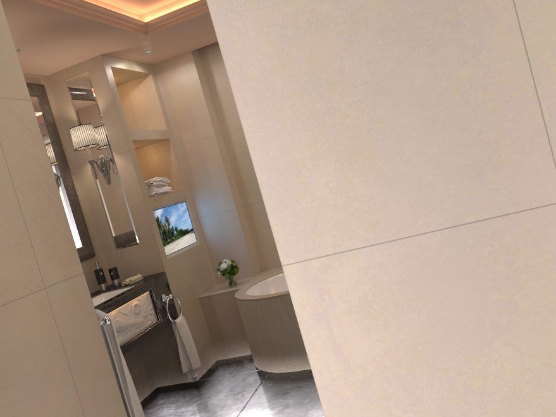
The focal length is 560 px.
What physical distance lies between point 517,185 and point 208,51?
14.0 feet

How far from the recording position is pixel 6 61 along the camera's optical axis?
189cm

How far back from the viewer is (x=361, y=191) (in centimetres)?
87

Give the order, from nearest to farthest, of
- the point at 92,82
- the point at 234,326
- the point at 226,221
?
the point at 92,82 < the point at 234,326 < the point at 226,221

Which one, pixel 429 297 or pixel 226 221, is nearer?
pixel 429 297

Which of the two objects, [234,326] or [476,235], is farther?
[234,326]

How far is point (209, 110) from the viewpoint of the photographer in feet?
15.4

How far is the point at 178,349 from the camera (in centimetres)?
394

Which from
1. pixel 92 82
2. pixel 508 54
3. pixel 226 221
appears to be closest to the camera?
pixel 508 54

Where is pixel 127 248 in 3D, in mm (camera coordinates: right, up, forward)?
(-1126, -300, 4200)

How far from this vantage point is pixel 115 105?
4.07 metres

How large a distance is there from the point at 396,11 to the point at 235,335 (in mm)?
3904

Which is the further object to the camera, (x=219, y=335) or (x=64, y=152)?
(x=219, y=335)

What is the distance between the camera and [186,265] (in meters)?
4.46

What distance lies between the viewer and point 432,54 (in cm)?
82

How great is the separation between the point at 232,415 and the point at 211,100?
2.61 metres

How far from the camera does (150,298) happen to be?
3824 millimetres

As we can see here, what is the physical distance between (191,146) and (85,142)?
1041 mm

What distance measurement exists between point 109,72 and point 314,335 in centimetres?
362

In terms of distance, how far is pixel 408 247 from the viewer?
86 cm

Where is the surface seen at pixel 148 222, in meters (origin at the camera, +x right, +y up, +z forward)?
(-0.95, -0.10, 4.12)

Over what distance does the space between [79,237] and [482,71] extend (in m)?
3.71

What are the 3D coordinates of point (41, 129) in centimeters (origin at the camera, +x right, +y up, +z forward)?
(-167, 56, 397)
